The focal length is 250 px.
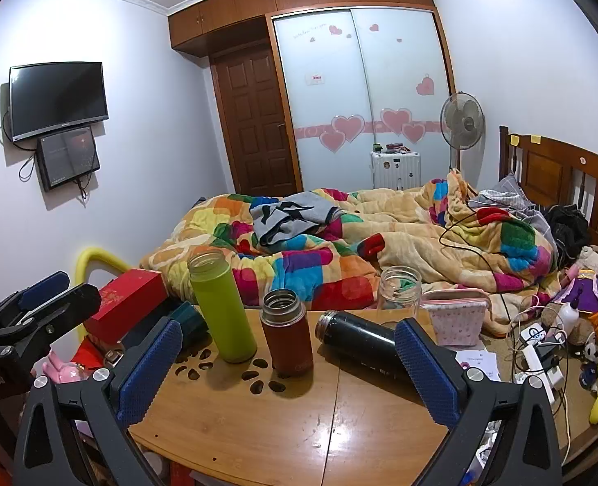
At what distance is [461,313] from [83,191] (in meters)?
1.799

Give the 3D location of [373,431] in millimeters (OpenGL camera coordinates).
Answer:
(95, -230, -238)

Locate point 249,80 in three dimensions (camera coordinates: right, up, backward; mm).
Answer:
(-543, 1864, -2420)

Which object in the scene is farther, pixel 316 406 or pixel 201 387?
pixel 201 387

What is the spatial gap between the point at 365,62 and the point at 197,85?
1818 millimetres

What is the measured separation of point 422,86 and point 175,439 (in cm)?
253.5

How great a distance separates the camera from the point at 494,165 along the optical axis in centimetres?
136.2

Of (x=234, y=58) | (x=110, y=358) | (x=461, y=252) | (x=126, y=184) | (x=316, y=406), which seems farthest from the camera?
(x=234, y=58)

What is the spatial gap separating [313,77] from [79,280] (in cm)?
228.8

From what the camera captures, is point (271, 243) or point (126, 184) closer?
point (271, 243)

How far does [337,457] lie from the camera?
21.3 centimetres

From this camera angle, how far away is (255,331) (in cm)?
44.2

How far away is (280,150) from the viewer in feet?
9.039

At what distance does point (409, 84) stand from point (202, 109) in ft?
7.131

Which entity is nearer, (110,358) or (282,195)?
(110,358)

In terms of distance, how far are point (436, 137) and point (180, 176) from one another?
7.715 ft

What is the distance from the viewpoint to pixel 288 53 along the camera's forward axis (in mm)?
1780

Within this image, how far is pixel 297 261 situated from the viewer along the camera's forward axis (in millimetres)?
704

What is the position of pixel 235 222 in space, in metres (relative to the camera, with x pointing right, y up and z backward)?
(-0.300, 0.096, -1.174)

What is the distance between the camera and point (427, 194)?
3.299 ft

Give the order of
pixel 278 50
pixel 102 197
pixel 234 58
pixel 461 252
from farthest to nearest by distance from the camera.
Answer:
pixel 234 58 → pixel 278 50 → pixel 102 197 → pixel 461 252

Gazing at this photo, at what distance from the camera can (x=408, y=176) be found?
168.8 centimetres

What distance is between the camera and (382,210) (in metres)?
1.076
